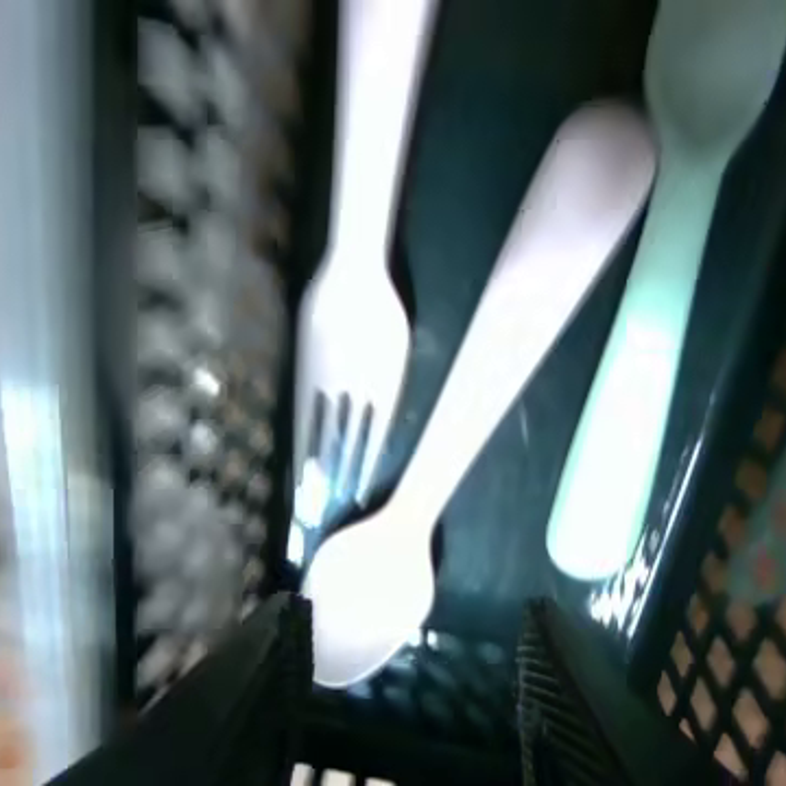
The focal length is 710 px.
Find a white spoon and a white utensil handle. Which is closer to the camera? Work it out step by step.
White spoon: pixel (370, 581), depth: about 18.0 cm
White utensil handle: pixel (588, 186), depth: about 14.1 cm
Compare the depths: 14.1 < 18.0
Answer: white utensil handle
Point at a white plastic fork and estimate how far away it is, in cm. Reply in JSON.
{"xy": [356, 335], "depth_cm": 15.7}
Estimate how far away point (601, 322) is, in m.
0.15
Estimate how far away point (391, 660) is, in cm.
19.0
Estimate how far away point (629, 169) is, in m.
0.14
